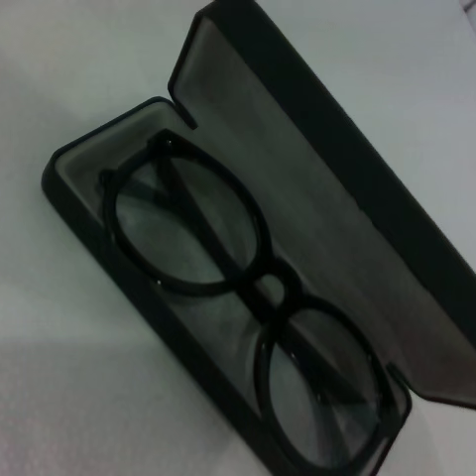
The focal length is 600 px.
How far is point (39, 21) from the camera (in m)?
0.237
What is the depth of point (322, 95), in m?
0.172
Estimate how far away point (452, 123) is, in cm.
35.5
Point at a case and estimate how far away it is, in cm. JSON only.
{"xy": [330, 188], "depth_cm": 18.0}
